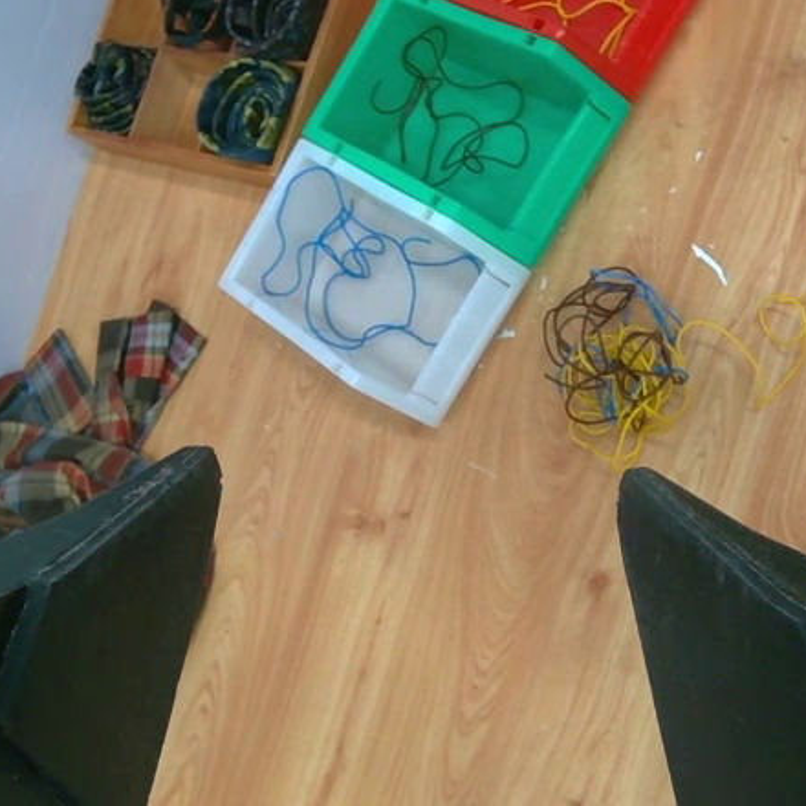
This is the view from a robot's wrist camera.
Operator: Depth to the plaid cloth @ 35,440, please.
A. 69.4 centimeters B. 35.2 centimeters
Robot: A.
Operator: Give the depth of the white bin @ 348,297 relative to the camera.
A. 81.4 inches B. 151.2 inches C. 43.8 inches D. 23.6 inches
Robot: D.
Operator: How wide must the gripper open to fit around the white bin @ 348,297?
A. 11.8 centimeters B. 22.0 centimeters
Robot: A.
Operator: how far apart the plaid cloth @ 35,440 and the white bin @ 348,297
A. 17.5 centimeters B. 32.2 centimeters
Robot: B.
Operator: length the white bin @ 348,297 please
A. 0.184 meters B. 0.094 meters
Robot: A.
